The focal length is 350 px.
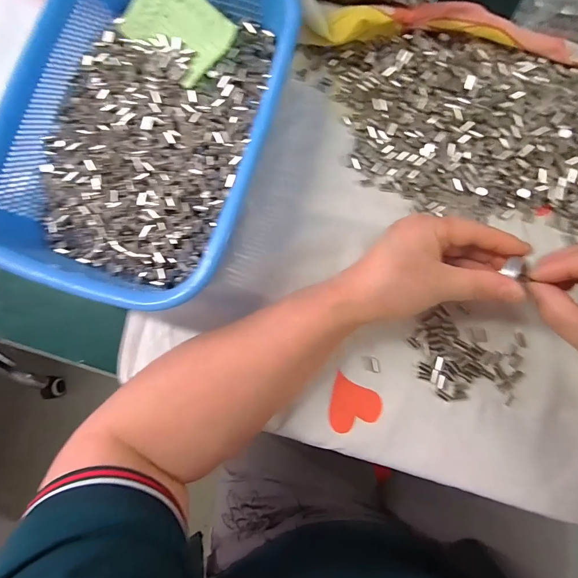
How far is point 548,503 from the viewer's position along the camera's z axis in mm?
276

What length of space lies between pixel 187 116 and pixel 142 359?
0.210 m

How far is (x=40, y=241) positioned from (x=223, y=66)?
21.9cm

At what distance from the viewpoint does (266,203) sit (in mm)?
306

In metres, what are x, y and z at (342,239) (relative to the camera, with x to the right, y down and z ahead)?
(0.046, -0.044, 0.300)

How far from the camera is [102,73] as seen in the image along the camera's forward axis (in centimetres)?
29.0

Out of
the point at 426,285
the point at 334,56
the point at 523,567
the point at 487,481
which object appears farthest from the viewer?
the point at 523,567

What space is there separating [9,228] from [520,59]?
44.9cm

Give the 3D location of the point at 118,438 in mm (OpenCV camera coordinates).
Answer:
(-109, 94, 229)

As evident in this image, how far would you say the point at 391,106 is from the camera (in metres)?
0.303

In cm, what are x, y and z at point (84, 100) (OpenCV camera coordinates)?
(-18.0, -16.7, 29.0)

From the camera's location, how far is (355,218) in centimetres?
30.2

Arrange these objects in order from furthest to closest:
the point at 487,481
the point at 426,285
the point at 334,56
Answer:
the point at 334,56
the point at 487,481
the point at 426,285

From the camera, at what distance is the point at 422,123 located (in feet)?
0.973

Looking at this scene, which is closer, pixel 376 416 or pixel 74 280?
pixel 74 280

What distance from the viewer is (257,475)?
44.3cm

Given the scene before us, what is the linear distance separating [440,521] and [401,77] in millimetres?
512

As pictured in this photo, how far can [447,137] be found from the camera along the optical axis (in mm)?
289

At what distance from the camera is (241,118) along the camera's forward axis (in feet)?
0.925

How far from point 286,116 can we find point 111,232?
189 millimetres

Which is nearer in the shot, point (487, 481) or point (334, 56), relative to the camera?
point (487, 481)

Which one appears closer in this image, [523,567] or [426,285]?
[426,285]

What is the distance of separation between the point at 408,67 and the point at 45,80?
315 mm
